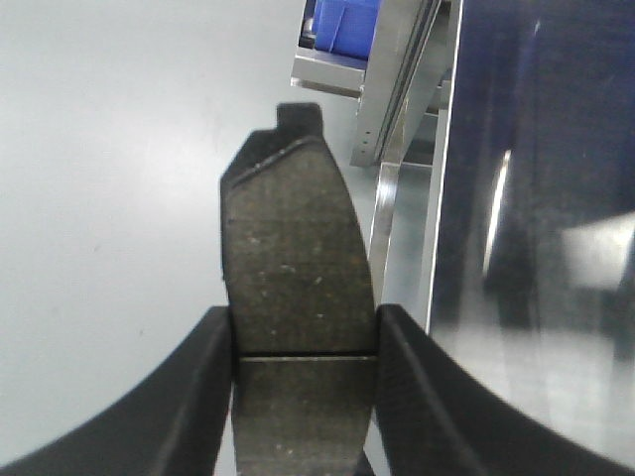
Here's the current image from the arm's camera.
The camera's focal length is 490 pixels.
**Is the spot at (521, 43) more in the foreground than the spot at (270, 395)? Answer yes or no.**
no

**Looking from the camera, how much further away is the spot at (178, 293) than the spot at (233, 308)?**
99.9 centimeters

**If I'm looking through this camera, how far away is the spot at (161, 449)?**
6.4 centimeters

**How much distance separates the camera from the spot at (107, 393)?**
107.3 centimeters

